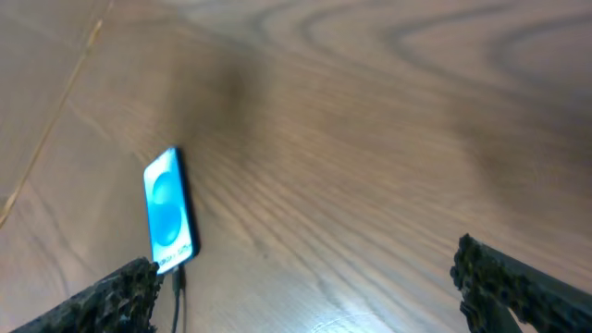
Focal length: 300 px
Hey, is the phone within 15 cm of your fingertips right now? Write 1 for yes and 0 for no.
0

